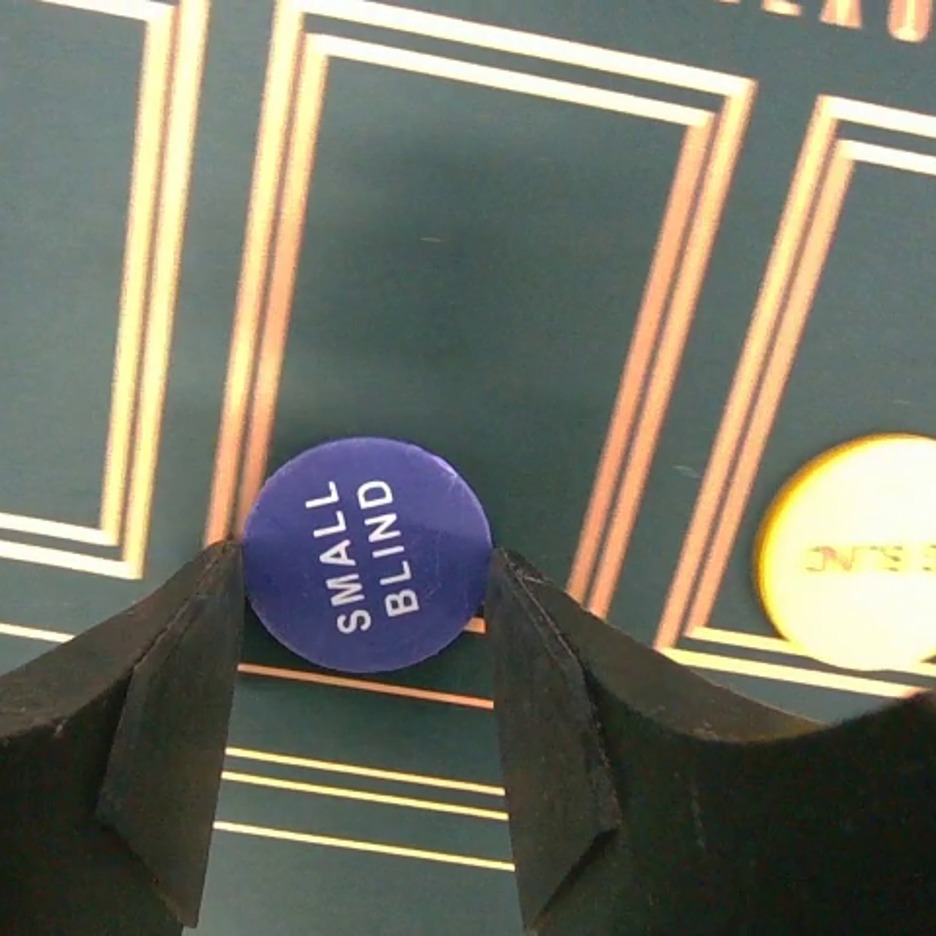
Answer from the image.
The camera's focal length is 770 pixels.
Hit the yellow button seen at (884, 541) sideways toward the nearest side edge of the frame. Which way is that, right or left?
right
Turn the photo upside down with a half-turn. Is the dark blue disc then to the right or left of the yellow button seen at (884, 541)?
right
